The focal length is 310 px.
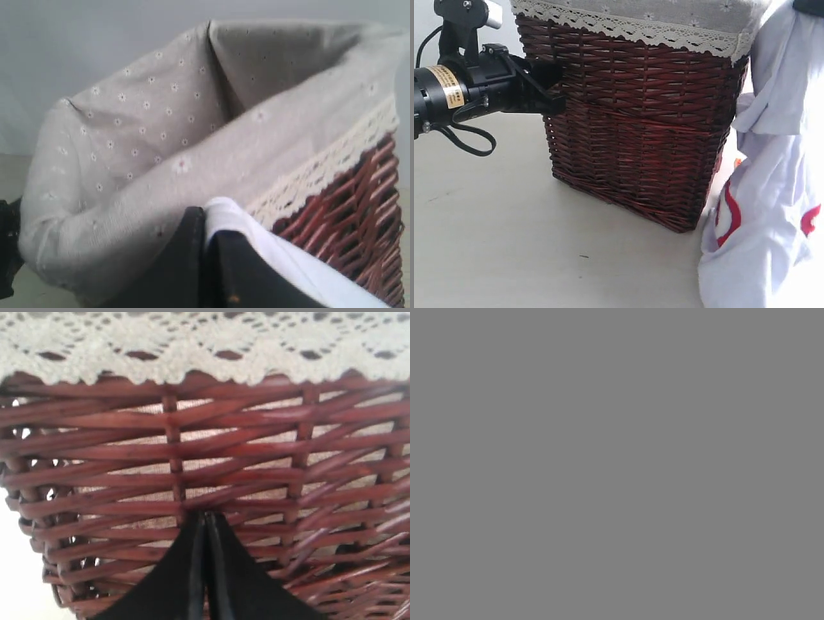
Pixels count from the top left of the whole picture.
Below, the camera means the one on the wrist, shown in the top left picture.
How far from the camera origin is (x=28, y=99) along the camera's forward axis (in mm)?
1175

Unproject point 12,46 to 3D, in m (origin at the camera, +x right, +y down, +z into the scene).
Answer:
(-0.603, -0.300, 1.007)

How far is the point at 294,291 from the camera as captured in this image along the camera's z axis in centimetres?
6.6

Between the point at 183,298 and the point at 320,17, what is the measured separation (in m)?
0.497

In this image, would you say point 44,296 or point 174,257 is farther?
point 44,296

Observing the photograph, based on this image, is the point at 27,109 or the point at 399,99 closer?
the point at 399,99

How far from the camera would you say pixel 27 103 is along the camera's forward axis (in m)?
1.201

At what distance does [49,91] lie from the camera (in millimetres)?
1060

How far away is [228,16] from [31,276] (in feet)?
2.346

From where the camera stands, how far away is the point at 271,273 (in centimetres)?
7.4

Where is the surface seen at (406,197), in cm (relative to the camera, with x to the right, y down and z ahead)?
(34.5, 9.5, 54.3)

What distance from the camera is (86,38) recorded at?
79.2 centimetres

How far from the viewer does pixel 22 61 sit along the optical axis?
103.3cm

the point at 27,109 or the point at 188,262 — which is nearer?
the point at 188,262

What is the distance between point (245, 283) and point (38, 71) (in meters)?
1.116

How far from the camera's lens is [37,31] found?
0.890 metres

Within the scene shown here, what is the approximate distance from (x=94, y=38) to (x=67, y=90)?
10.92 inches

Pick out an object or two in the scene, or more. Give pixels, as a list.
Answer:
- lace-trimmed liner (160, 148)
